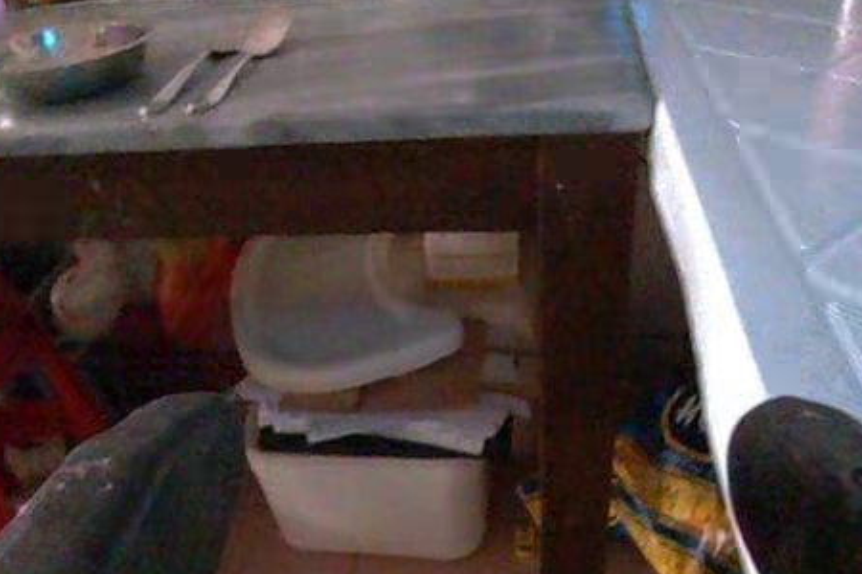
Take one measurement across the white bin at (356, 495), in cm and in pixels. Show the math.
Physical size ~ 28.8 cm
Opposite edges: (257, 476), (485, 522)
Size in pixels = sqrt((485 - 257)**2 + (522 - 476)**2) = 233 px
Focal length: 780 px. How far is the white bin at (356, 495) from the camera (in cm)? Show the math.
Depth = focal length * physical size / size in pixels = 780 * 28.8 / 233 = 96.4 cm
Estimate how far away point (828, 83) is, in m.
0.422
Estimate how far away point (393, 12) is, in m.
0.638
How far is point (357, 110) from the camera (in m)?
0.459
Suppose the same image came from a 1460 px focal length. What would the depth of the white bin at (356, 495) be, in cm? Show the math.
Depth = focal length * physical size / size in pixels = 1460 * 28.8 / 233 = 180.5 cm
